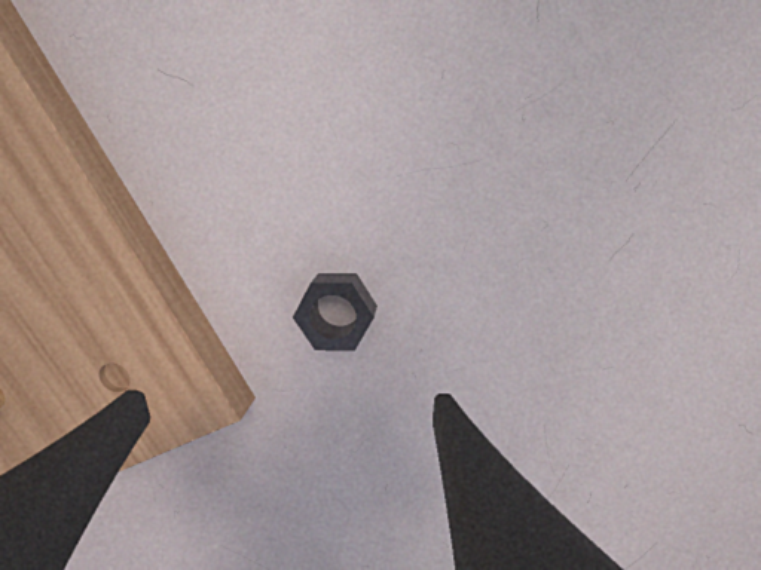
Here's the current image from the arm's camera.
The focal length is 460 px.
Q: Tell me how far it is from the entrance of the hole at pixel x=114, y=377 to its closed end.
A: roughly 0.3 cm
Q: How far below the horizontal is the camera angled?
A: roughly 73 deg
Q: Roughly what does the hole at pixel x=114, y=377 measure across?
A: roughly 1.2 cm
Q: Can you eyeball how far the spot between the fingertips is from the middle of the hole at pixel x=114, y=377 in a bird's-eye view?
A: roughly 8.9 cm
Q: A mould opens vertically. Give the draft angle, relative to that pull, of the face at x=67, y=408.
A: roughly 90 deg
